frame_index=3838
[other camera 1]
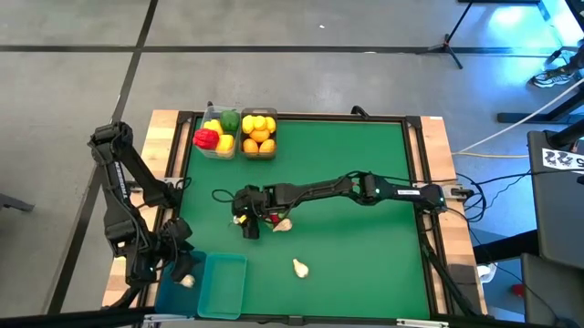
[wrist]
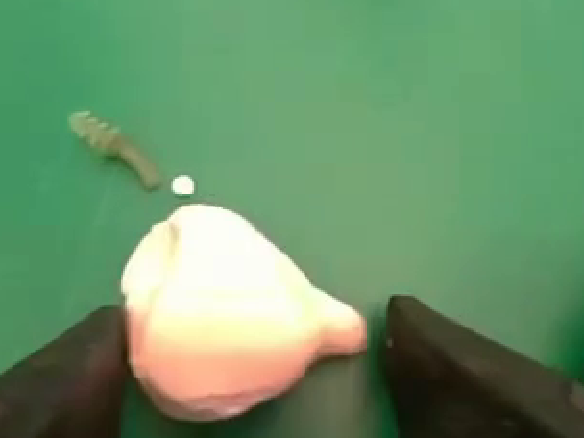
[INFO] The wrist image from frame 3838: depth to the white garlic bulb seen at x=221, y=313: 4 inches
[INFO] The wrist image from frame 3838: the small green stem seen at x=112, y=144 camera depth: 5 inches
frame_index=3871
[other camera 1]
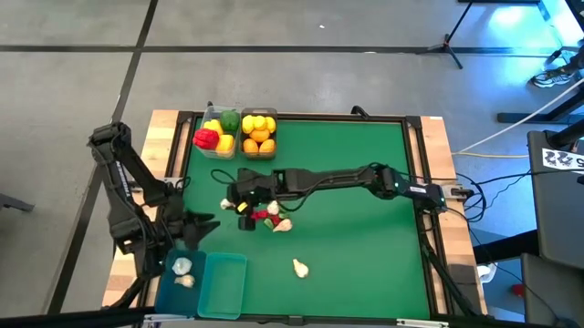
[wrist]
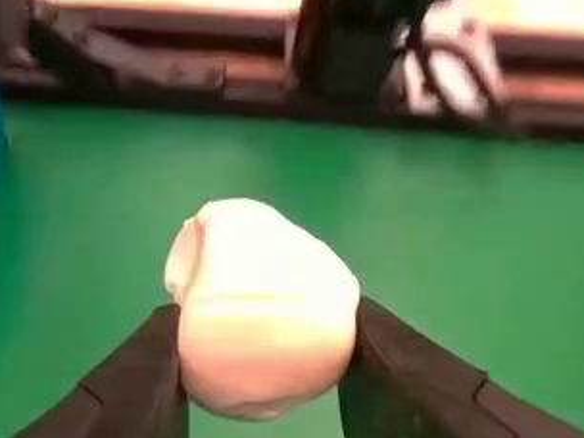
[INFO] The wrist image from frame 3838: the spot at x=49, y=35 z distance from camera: 5 inches
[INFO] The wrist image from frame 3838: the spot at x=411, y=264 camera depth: 5 inches
